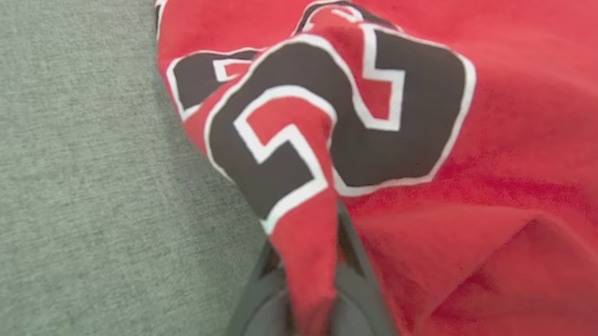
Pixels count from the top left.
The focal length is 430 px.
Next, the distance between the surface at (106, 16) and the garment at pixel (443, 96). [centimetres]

approximately 13.4 centimeters

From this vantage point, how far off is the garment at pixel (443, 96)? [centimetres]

approximately 11.3 centimeters

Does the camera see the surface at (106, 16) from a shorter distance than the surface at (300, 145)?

nope

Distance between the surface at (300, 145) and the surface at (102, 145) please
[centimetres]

approximately 7.8 centimeters

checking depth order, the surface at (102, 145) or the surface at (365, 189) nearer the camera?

the surface at (365, 189)

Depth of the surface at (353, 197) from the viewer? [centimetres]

approximately 11.3 centimeters

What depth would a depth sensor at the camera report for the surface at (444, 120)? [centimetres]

approximately 11.5 centimeters

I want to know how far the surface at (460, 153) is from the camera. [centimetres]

approximately 12.1 centimeters

